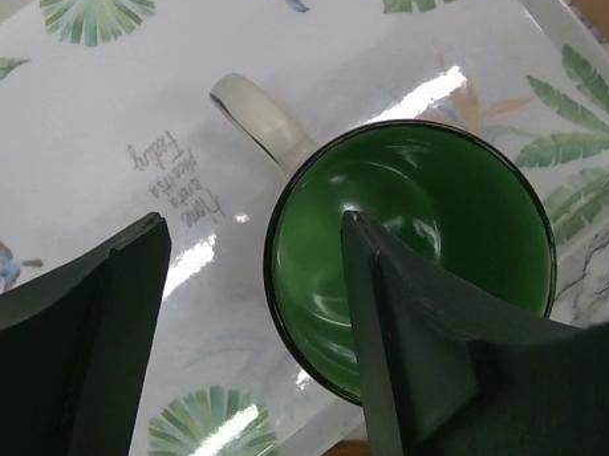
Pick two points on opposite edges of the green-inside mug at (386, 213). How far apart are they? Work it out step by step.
Real size ≈ 9.3 cm
Opposite edges: (265, 247), (523, 175)
Size in the image = √((523 − 265)² + (247 − 175)²) = 268 px
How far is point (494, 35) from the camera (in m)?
0.30
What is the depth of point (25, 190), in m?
0.29
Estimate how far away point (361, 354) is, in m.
0.12
